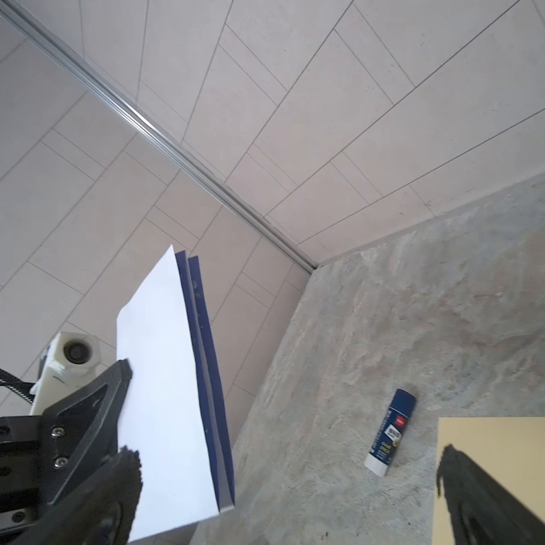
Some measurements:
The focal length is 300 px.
the dark blue glue stick near (399,411) approach depth from the fingertips (centimeters) ... 20.9
